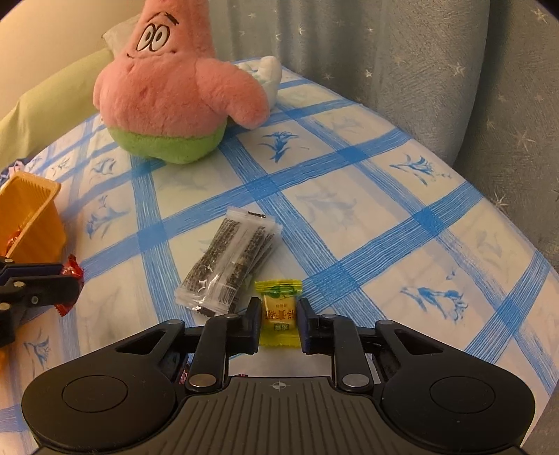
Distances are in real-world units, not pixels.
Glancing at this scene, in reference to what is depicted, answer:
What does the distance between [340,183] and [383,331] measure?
0.18 m

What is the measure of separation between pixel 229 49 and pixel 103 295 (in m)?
0.86

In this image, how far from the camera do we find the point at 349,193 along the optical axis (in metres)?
0.23

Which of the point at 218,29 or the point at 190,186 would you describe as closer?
the point at 190,186

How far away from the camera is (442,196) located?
0.749 ft

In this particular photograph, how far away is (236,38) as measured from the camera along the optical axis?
64.1 cm

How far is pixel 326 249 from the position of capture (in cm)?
20.0

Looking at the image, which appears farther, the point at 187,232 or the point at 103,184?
the point at 103,184

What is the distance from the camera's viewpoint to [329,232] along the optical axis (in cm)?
20.9

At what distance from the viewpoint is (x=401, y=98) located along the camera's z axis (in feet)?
0.89

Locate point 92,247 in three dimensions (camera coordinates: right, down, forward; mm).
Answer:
(-189, 6, 216)

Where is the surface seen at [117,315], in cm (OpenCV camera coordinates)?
(-12.8, 5.8, 17.4)

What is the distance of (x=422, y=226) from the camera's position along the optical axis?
20.7 cm

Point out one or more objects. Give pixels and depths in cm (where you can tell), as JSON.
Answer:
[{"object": "yellow candy", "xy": [278, 312], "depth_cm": 14.3}, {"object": "clear seaweed pack", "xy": [229, 268]}]

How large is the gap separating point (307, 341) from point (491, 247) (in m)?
0.21

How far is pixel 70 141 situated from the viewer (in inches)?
15.40

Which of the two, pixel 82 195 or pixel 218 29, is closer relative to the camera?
pixel 82 195

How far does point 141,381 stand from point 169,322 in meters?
0.04
